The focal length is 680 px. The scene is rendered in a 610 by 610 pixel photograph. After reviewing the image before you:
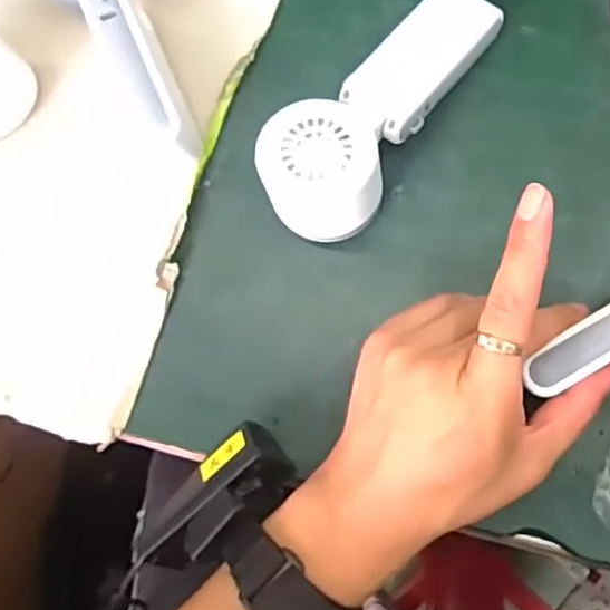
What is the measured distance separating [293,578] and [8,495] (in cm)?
74.8

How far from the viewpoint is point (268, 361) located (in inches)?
14.71

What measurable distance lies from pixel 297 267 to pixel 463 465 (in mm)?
152

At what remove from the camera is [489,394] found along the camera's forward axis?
0.850 feet

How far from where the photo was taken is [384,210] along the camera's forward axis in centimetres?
36.9

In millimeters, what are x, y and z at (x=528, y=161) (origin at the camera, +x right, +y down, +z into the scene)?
(125, -80, 354)

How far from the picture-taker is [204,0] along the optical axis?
41.5 cm

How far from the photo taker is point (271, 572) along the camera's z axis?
303mm

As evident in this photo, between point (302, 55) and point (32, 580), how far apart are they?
34.34 inches

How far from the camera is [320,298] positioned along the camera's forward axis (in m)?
0.37

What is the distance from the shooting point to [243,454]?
0.33 metres

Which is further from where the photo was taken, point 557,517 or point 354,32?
point 354,32

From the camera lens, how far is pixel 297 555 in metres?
0.30

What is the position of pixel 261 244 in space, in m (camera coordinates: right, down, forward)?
(-0.019, -0.034, 0.384)

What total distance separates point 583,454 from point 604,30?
0.787ft

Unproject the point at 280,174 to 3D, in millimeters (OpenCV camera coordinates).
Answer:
(-8, -62, 328)

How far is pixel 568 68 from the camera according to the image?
1.175 ft

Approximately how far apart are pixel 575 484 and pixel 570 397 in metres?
0.06

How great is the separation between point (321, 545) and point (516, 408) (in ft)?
0.34
